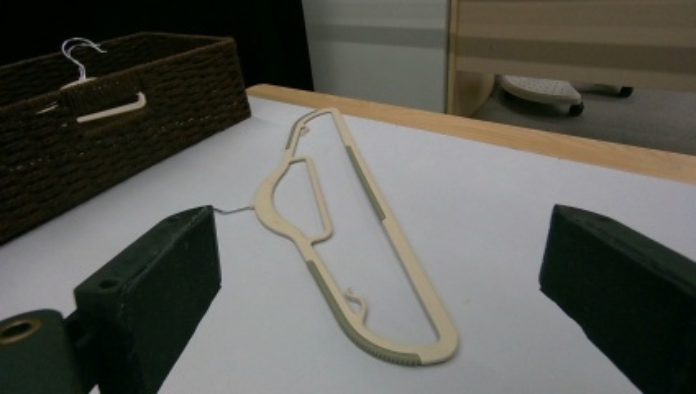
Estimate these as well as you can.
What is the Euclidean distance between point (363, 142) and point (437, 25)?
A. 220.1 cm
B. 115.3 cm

B

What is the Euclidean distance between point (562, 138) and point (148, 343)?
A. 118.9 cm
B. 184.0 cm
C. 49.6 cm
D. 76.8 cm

C

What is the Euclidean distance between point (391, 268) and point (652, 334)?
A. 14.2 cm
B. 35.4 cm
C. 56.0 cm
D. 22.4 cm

D

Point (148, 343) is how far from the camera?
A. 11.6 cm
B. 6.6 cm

B

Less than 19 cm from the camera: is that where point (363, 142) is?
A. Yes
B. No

B

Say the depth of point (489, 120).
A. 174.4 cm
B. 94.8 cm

A

